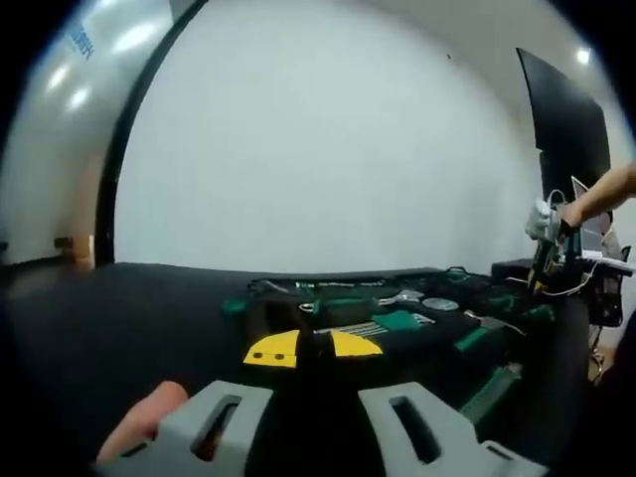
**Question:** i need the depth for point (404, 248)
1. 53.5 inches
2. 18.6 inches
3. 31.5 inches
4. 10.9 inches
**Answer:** 3.

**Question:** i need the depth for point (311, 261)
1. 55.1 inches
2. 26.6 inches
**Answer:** 2.

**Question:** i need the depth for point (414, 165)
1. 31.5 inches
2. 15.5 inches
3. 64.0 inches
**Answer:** 1.

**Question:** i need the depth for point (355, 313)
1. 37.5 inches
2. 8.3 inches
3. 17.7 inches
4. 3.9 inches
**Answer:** 2.

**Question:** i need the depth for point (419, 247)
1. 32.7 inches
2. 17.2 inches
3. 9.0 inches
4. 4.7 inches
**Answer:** 1.

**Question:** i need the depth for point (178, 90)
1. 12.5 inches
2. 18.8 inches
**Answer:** 2.

